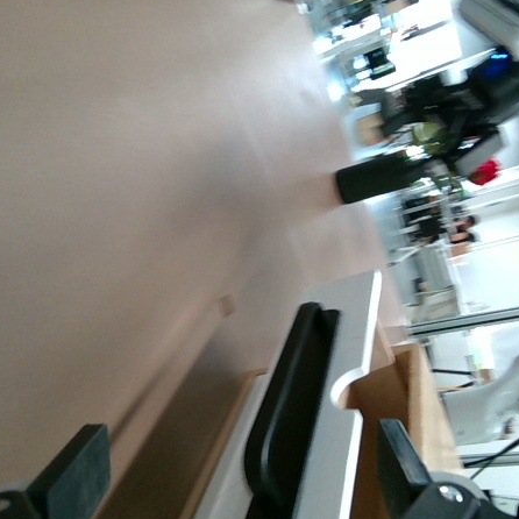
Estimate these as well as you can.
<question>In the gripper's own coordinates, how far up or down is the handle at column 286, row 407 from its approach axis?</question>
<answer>down by 3.4 cm</answer>
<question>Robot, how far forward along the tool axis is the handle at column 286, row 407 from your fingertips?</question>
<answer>10.0 cm</answer>
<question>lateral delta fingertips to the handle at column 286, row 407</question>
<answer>right by 1.8 cm</answer>
